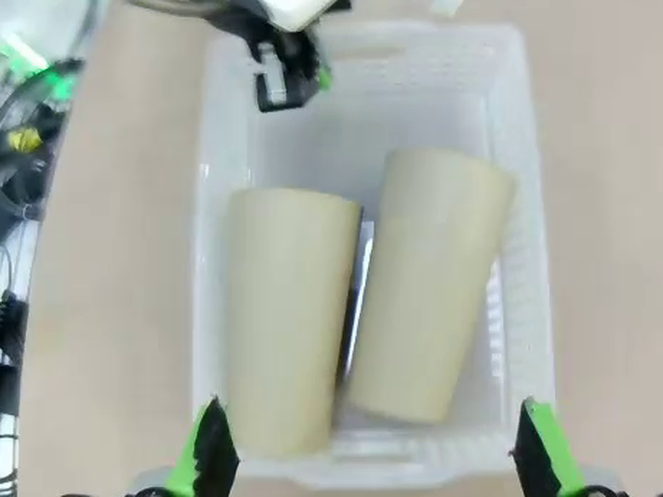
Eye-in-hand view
**Question:** How far away does the spot at pixel (x=226, y=289) sit from the point where this was shot? Roughly is fine.
**Answer:** Approx. 314 millimeters

**Question:** Check which of the spot at pixel (x=246, y=489) and the spot at pixel (x=30, y=190) is farther from the camera.
**Answer:** The spot at pixel (x=30, y=190)

**Question:** In this picture, how far from the camera is the spot at pixel (x=389, y=378)? Roughly is fine.
**Answer:** Approx. 287 millimeters

**Question:** For the log: distance between the spot at pixel (x=269, y=286) and the spot at pixel (x=308, y=279)? Roughly is fine.
**Answer:** Approx. 22 millimeters

